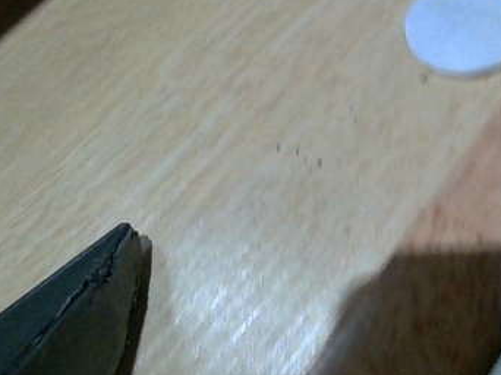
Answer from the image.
Measured left/right from the fingertips, the flat white disc sits 2.1cm right.
The approach-axis offset between the TCP and the flat white disc is 4.0cm.
Aligning the fingers with the flat white disc, as seen in the wrist camera, takes a vertical move of 2.6cm up.
